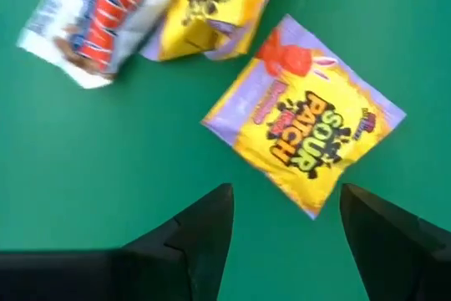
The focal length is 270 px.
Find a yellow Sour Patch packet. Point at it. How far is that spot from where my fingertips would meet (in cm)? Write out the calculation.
Where the fingertips would meet: at (290, 195), depth ~ 10.9 cm
Yellow Sour Patch packet: at (303, 128), depth ~ 13.6 cm
Forward = object depth - fingertip depth = 13.6 - 10.9 = 2.7 cm
Right of the fingertips ~ 0.9 cm
Down from the fingertips ~ -2.9 cm
Distance = sqrt(forward**2 + right**2 + down**2) = sqrt(2.7**2 + 0.9**2 + (-2.9)**2) = 4.1 cm
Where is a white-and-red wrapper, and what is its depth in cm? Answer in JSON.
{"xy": [93, 38], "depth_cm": 13.4}
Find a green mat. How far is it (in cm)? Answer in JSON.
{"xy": [448, 50], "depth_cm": 13.8}
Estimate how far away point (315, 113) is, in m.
0.14
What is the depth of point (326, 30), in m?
0.14
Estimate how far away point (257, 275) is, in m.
0.16
